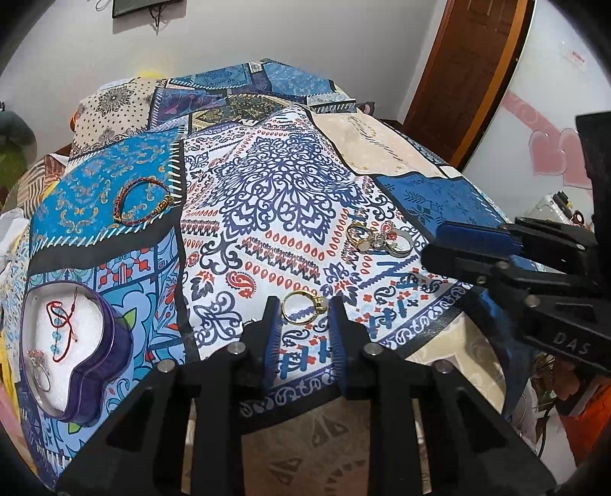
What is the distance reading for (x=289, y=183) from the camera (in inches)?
6.49

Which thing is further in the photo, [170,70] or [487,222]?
[170,70]

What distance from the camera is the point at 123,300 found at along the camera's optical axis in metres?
0.132

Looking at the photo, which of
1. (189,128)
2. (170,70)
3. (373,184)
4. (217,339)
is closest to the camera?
(217,339)

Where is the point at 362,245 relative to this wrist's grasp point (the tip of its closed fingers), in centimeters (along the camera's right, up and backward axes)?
(3.7, 3.6, -2.1)

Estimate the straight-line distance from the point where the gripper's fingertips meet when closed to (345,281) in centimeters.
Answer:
2.7

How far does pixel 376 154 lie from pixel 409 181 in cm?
8.5

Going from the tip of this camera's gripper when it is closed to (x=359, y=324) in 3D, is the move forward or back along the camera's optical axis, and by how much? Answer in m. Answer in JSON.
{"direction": "back", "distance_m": 0.034}

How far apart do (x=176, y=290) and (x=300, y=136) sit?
0.597ft

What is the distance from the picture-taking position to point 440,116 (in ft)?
4.752

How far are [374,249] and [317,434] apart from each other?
11.5 centimetres

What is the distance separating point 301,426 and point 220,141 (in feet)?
0.934

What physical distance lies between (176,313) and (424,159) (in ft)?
1.166

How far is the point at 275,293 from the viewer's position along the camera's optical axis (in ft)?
0.403

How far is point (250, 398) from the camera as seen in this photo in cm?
6.6

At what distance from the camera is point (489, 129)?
785mm

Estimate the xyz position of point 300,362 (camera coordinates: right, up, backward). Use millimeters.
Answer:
(-3, -53, -98)

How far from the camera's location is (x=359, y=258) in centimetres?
14.5

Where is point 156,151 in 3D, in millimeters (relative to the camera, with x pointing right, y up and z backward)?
(-190, 121, -237)

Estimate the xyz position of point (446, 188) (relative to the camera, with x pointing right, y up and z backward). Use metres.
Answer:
(0.167, 0.069, -0.237)

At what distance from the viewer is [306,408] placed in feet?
0.268

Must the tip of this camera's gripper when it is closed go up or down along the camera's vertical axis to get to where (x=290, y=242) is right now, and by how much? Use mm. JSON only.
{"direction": "up", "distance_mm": 37}

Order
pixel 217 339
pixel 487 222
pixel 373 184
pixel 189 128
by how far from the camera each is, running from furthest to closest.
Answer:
pixel 189 128
pixel 487 222
pixel 373 184
pixel 217 339

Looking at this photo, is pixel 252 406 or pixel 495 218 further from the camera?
pixel 495 218

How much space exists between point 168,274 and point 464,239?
7.72 inches

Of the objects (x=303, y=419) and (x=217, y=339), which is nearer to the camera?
(x=303, y=419)

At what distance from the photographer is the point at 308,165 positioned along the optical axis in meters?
0.187
